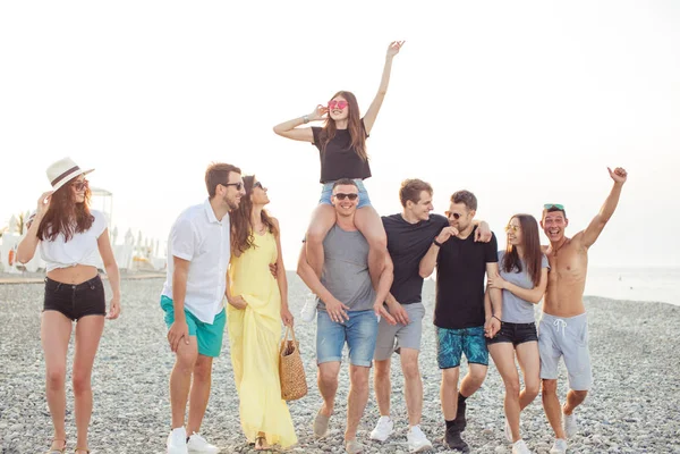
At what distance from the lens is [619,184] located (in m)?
6.23

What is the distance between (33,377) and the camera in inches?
375

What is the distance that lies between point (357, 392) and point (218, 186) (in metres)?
2.05

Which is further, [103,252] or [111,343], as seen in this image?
[111,343]

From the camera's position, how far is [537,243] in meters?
6.12

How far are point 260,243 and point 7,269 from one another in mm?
26813

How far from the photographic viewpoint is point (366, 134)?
21.2 feet

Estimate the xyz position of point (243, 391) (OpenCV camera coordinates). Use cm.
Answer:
(-78, 132, 573)

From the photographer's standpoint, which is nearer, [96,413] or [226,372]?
[96,413]

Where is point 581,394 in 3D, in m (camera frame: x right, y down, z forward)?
(2.17, 1.50, 6.36)

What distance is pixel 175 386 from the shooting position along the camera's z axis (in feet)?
17.9

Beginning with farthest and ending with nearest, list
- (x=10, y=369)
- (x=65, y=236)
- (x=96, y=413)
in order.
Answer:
(x=10, y=369), (x=96, y=413), (x=65, y=236)

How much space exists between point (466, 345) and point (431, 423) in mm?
1549

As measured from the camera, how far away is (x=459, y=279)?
6.22m

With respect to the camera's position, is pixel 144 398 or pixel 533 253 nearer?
pixel 533 253

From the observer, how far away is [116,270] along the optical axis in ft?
18.5

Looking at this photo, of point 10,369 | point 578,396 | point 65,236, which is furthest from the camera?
point 10,369

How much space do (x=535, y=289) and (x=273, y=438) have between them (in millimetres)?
2519

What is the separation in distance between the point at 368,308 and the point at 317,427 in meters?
1.22

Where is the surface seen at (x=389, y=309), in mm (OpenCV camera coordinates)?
(432, 721, 6223)

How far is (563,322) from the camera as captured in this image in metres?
6.26

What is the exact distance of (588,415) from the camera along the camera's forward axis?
805 centimetres

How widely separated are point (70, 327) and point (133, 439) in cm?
162
